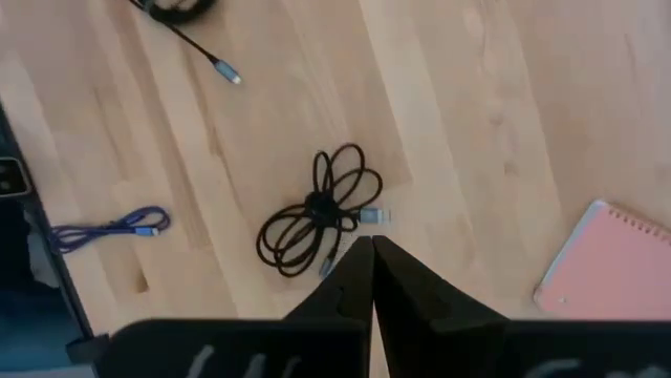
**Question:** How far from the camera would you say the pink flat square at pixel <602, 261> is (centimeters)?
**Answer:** 34.4 cm

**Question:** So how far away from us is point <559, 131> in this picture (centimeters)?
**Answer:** 34.0 cm

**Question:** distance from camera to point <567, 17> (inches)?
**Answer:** 12.8 in

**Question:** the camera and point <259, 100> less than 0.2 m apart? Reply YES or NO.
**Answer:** NO

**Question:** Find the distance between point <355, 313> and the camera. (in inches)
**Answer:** 2.4 in

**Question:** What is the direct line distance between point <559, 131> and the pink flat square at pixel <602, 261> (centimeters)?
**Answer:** 14.1 cm

